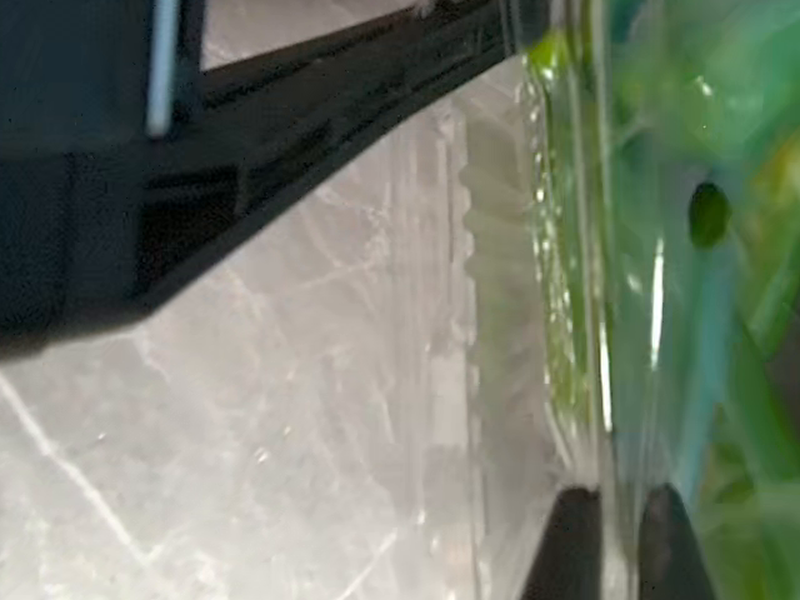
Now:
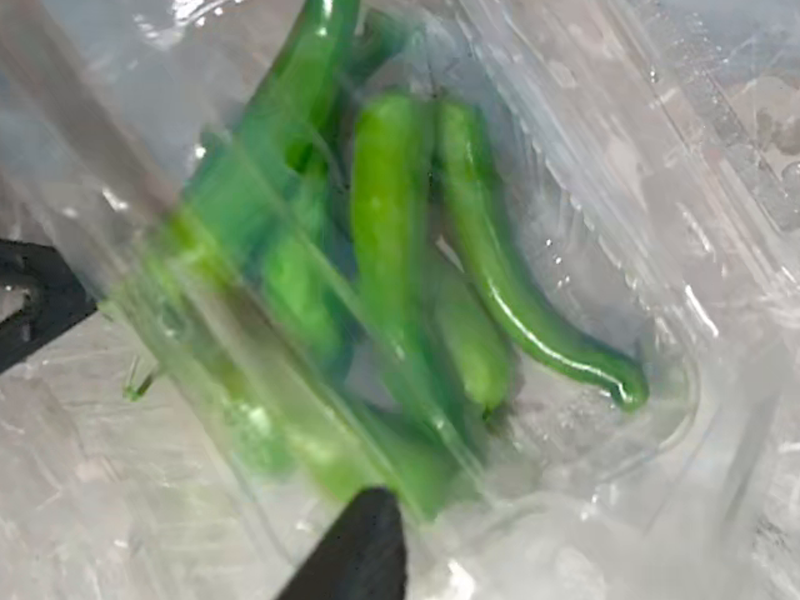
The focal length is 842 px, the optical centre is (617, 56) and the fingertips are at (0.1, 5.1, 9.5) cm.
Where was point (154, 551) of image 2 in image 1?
[474, 385]
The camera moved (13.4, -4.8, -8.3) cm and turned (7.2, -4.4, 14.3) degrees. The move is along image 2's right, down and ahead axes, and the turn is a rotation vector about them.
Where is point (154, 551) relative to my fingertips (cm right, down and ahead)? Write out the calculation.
In image 1: (474, 385)
Lens distortion: small
Corrected for the turn = (474, 385) rotated by (-7.2, 4.4, -14.3) degrees = (636, 529)
Shift in x = 636 - 154 = 482 px
Pixels from centre = 636 - 617 = 19 px
Depth = (focal length * move right - pixels from centre * move ahead) / shift = (842 * 13.4 - 19 * (-8.3)) / 482 = (11282.8 - (-157.7)) / 482 = 11440.5 / 482 = 23.7 cm
Right of the camera ≈ -13.0 cm
Down from the camera ≈ 13.1 cm
From the fingertips = (right, down, depth) - fingertips = (-13.0, 13.1, 23.7) - (0.1, 5.1, 9.5) = (-13.1, 8.0, 14.2) cm
Is that point where the fingertips would close? no
